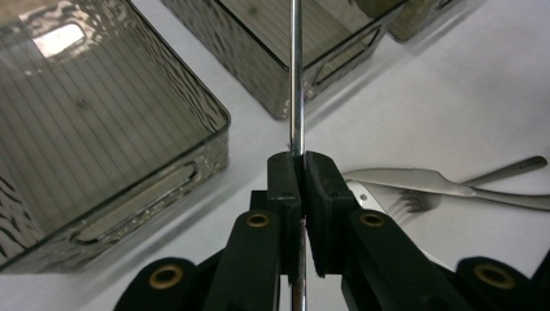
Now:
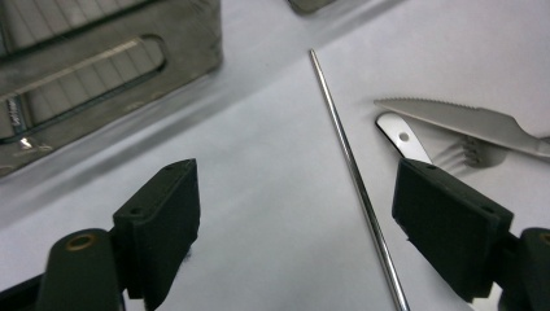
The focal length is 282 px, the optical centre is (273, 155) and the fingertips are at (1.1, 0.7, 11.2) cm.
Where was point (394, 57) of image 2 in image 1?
[349, 140]
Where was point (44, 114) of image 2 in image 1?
[122, 218]
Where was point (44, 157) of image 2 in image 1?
[111, 247]
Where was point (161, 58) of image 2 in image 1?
[192, 171]
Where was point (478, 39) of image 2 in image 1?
[405, 118]
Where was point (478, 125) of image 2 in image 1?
[414, 180]
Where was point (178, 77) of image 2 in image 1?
[201, 178]
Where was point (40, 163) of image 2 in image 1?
[108, 252]
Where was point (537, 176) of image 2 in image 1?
[466, 211]
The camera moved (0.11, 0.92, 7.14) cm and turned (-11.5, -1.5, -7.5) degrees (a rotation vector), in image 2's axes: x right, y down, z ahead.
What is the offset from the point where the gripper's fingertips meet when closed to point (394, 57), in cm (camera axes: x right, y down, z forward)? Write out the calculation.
Match in image 1: (349, 140)
Lens distortion: small
With the camera's turn undone = (349, 140) rotated by (11.5, 1.5, 7.5) degrees = (364, 93)
Parallax in y = 93 - 57 = 36 px
Pixels from centre = 93 - 155 = -62 px
Depth = (focal length * move down - pixels from centre * move ahead) / parallax = (282 * 0.92 - (-62) * 7.14) / 36 = (259.44 - (-442.68)) / 36 = 702.12 / 36 = 19.5 cm
Right of the camera = (x - centre x) * depth / focal length = (394 - 273) * 19.5 / 282 = 8.4 cm
Down from the camera = (y - centre y) * depth / focal length = (57 - 155) * 19.5 / 282 = -6.8 cm
From the fingertips = (right, down, depth) - fingertips = (8.4, -6.8, 19.5) - (1.1, 0.7, 11.2) = (7.3, -7.5, 8.3) cm
Would the fingertips close on that exact spot? no
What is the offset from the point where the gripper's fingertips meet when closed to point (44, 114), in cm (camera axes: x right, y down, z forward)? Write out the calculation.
Match in image 1: (122, 218)
Lens distortion: small
With the camera's turn undone = (122, 218) rotated by (11.5, 1.5, 7.5) degrees = (131, 141)
Parallax in x = 131 - 44 = 87 px
Pixels from centre = 131 - 273 = -142 px
Depth = (focal length * move right - pixels from centre * move ahead) / parallax = (282 * 0.11 - (-142) * 7.14) / 87 = (31.02 - (-1013.88)) / 87 = 1044.9 / 87 = 12.0 cm
Right of the camera: about -9.9 cm
Down from the camera: about -1.8 cm
From the fingertips = (right, down, depth) - fingertips = (-9.9, -1.8, 12.0) - (1.1, 0.7, 11.2) = (-11.0, -2.5, 0.8) cm
Would the fingertips close on that exact spot? no
